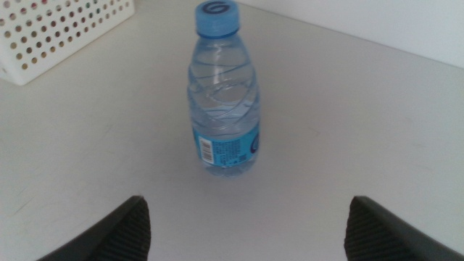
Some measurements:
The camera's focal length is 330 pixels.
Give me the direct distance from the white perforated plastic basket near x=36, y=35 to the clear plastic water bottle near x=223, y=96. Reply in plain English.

Measured point to point, the white perforated plastic basket near x=36, y=35 and the clear plastic water bottle near x=223, y=96 are 34.5 cm apart.

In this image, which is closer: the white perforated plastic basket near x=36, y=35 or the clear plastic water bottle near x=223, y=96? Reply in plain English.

In this photo, of the white perforated plastic basket near x=36, y=35 and the clear plastic water bottle near x=223, y=96, the one closer to the camera is the clear plastic water bottle.

